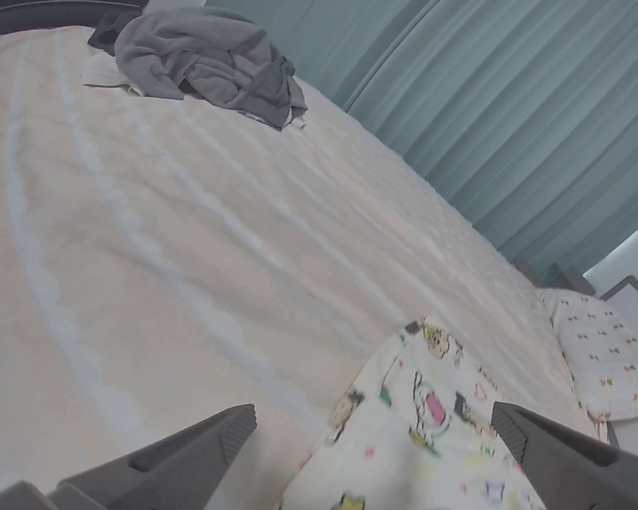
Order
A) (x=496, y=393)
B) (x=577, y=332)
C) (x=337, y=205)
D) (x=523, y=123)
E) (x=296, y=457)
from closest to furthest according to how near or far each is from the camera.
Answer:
1. (x=296, y=457)
2. (x=496, y=393)
3. (x=337, y=205)
4. (x=577, y=332)
5. (x=523, y=123)

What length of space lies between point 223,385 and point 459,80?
150.6 cm

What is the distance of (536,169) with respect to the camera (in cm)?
98.1

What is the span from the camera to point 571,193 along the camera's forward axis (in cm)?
92.4

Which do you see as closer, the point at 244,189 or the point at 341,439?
the point at 341,439

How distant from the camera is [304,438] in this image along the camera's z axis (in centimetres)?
12.8

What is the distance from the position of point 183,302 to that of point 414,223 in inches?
17.72

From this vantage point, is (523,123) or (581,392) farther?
(523,123)

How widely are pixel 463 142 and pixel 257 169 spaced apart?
1236 mm

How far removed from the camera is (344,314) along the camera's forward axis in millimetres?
217

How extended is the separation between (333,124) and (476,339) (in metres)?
0.718

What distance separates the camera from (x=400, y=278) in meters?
0.307

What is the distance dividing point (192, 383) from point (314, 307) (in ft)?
0.358

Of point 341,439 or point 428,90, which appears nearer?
point 341,439

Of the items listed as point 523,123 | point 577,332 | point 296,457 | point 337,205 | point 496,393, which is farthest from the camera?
point 523,123

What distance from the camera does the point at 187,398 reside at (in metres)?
0.119

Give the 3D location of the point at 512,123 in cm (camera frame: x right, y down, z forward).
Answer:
(92.6, -70.0, 96.9)

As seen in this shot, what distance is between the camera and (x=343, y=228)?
0.326 meters

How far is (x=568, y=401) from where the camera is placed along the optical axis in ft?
1.097

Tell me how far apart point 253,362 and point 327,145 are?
51.8cm

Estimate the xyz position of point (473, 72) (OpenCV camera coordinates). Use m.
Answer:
(0.711, -0.949, 0.973)

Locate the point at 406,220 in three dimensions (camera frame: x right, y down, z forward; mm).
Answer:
(165, -70, 470)

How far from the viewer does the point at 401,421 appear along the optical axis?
156 mm
